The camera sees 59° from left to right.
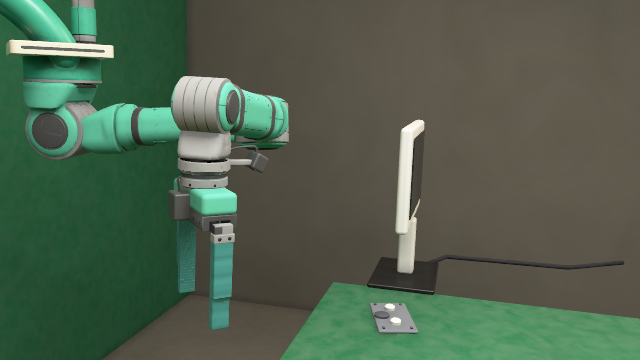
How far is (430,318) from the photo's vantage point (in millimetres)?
1482

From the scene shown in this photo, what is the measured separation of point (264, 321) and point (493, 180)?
1.50 meters

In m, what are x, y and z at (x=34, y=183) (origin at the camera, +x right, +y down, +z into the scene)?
(-1.123, 0.014, 2.208)

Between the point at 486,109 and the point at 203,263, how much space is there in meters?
1.92

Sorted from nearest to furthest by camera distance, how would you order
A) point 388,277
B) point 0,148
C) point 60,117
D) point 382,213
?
point 60,117 → point 388,277 → point 0,148 → point 382,213

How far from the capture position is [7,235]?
209.5cm

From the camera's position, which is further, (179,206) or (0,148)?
(0,148)

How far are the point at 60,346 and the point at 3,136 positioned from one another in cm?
95.7

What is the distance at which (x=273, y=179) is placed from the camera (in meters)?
3.31

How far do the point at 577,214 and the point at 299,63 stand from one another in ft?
5.55

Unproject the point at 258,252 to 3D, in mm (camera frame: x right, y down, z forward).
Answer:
(-373, 440, 3407)

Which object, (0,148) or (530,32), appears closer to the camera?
(0,148)

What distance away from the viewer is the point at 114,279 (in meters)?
2.77

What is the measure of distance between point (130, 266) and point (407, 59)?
1816 mm

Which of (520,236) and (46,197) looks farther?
(520,236)

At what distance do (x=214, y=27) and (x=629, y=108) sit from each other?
2.25 metres

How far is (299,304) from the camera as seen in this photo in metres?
3.39

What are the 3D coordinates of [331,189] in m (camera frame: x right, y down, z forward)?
(0.066, 0.055, 3.227)

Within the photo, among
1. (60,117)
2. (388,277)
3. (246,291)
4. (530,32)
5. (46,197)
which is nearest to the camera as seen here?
(60,117)

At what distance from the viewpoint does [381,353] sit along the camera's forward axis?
1.28m

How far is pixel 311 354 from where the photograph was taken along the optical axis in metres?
1.27

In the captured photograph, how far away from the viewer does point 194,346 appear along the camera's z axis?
2884 millimetres

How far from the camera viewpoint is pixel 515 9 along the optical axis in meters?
2.83
